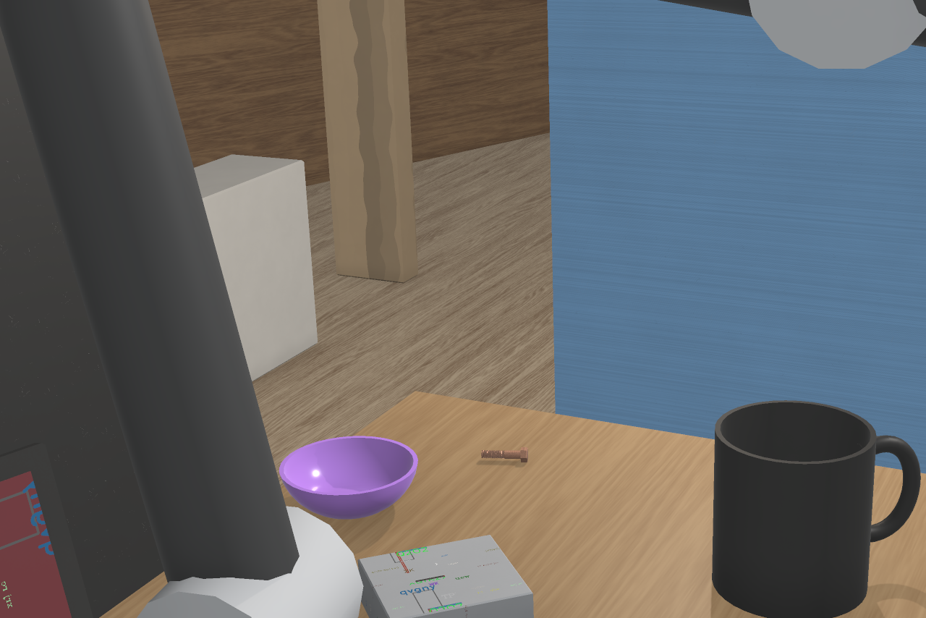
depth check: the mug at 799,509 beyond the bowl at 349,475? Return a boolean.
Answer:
False
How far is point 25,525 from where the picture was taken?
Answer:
Somewhere near 56 centimeters.
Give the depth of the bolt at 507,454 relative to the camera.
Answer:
Looks like 99 centimeters.
